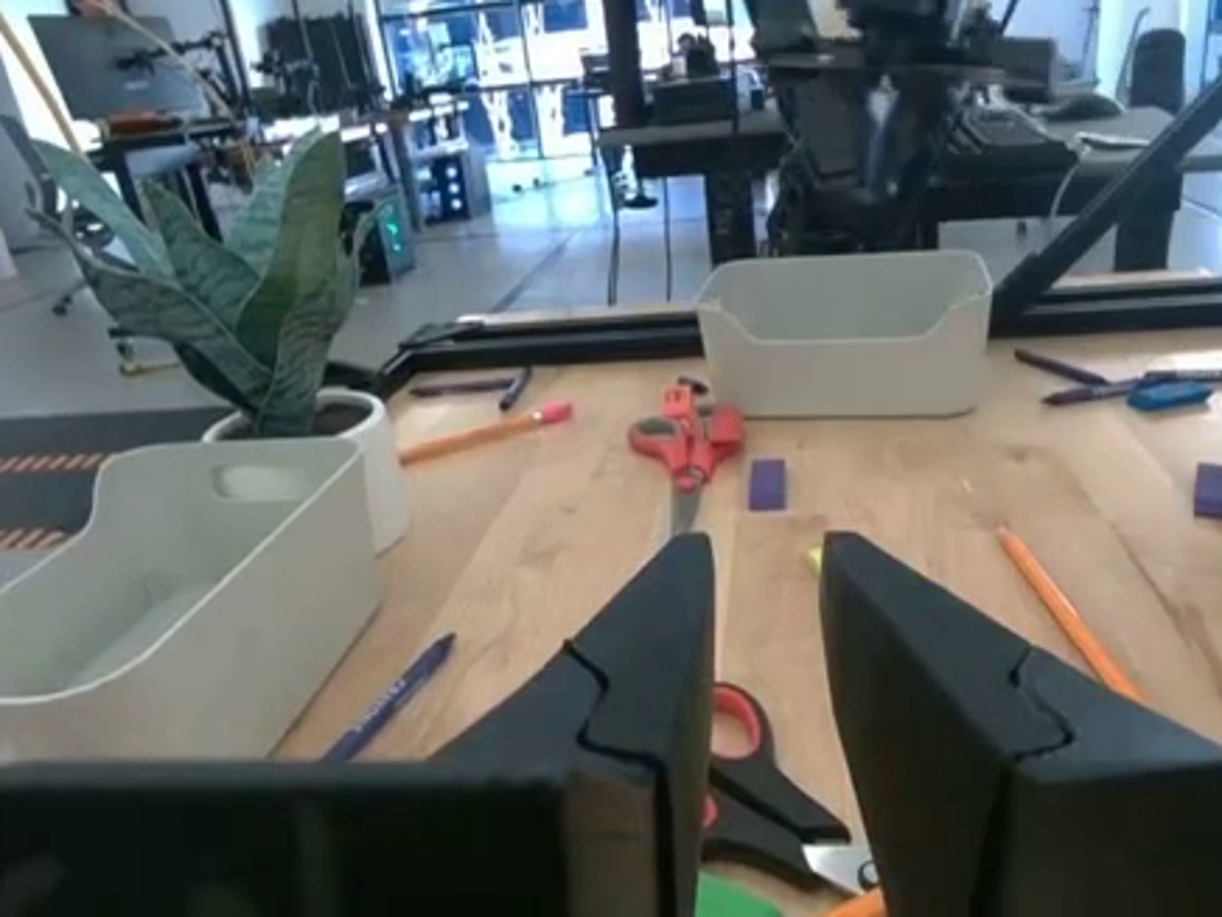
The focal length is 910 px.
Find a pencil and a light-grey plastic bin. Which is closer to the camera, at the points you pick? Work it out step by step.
Pencil: pixel (1018, 551), depth ~ 42.6 cm
Light-grey plastic bin: pixel (819, 351), depth ~ 57.0 cm
Comparison: 42.6 < 57.0
Closer: pencil
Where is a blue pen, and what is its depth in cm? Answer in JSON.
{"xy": [413, 680], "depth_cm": 38.5}
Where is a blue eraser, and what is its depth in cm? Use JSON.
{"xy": [1167, 396], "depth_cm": 57.8}
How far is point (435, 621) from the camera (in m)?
0.430
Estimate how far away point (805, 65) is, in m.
0.564
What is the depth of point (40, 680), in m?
0.383
